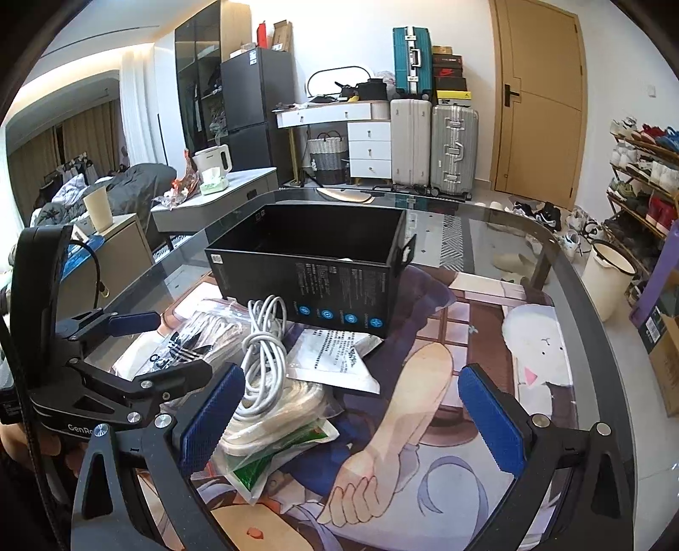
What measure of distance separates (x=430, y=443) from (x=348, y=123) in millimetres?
2132

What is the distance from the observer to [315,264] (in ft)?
0.636

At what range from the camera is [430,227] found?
42.6cm

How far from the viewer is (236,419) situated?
0.129 metres

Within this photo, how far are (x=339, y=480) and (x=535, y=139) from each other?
2.638 meters

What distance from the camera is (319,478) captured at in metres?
0.133

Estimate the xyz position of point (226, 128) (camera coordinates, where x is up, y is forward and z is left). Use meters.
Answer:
(1.671, 2.010, 1.269)

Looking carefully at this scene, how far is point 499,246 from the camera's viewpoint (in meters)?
0.369

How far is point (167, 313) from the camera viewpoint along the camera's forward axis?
25.9 cm

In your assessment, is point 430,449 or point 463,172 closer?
point 430,449

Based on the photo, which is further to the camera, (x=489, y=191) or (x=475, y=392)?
(x=489, y=191)

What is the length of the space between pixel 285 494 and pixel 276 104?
260.7cm

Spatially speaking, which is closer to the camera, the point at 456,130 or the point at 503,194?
the point at 456,130

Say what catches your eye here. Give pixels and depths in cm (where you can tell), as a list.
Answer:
- green-and-clear packet (272,458)
- coiled white cable (259,352)
- printed mat (425,381): 18.8 cm
- open black box (314,271): 19.8 cm
- door (539,106)

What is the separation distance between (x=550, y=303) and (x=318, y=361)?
0.270 meters

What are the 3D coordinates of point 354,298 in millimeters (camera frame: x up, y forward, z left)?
(-4, 204, -1)

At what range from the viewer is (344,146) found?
6.319ft

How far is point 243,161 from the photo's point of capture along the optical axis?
215.0 centimetres
